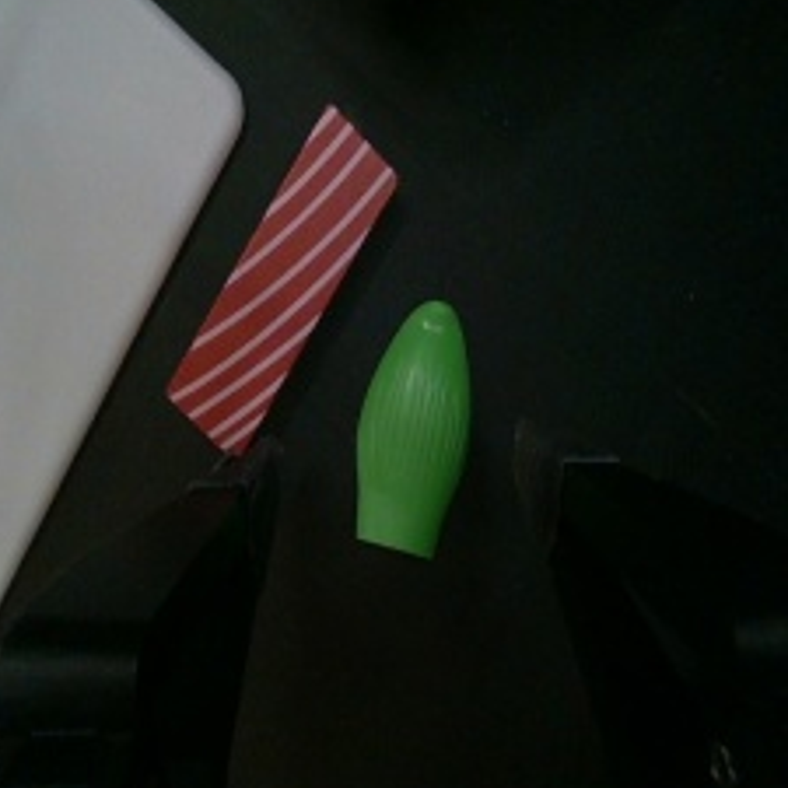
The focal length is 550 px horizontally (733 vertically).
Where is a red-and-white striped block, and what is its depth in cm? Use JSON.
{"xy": [288, 278], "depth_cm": 15.8}
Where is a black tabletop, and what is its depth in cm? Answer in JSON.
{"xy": [656, 155], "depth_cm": 16.9}
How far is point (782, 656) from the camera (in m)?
0.070
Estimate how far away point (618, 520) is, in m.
0.095
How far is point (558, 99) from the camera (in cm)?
16.5
